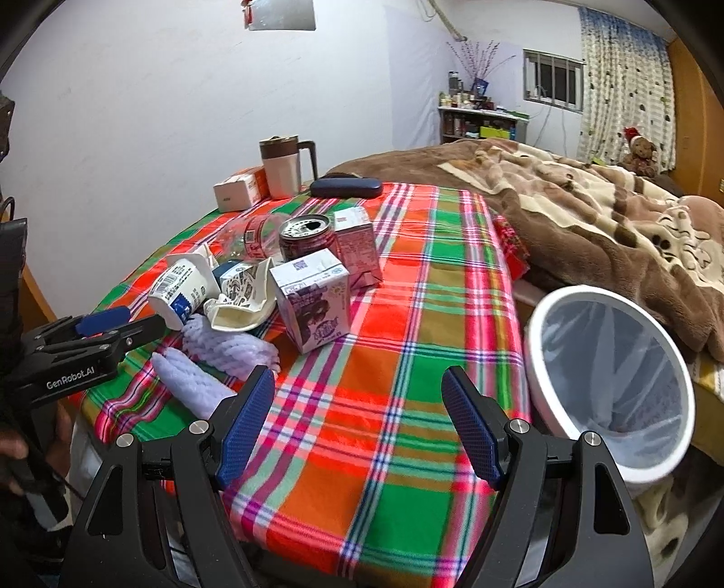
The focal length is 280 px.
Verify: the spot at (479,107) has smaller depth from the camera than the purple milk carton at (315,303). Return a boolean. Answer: false
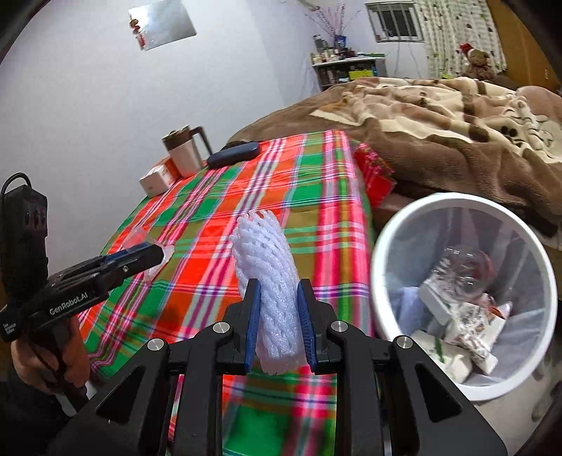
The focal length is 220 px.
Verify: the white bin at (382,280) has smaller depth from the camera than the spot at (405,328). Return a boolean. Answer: true
